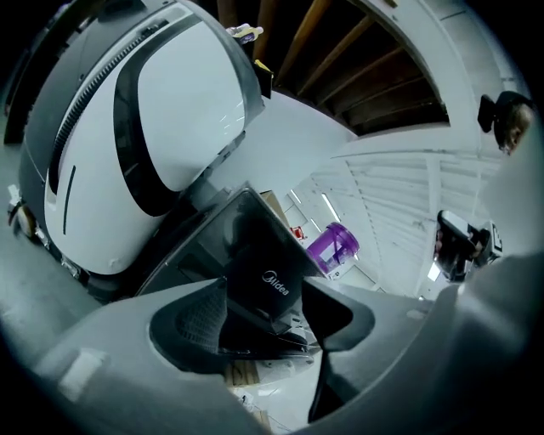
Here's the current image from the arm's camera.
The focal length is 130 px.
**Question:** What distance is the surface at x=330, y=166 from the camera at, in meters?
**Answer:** 2.903m

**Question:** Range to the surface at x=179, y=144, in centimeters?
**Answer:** 23.4cm

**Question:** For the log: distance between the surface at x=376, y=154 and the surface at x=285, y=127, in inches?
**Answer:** 51.0in

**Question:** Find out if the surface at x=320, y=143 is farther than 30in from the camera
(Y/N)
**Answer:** Y

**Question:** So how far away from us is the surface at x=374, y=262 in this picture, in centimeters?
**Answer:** 399.3cm

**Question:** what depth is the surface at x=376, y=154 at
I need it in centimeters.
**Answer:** 135.8cm

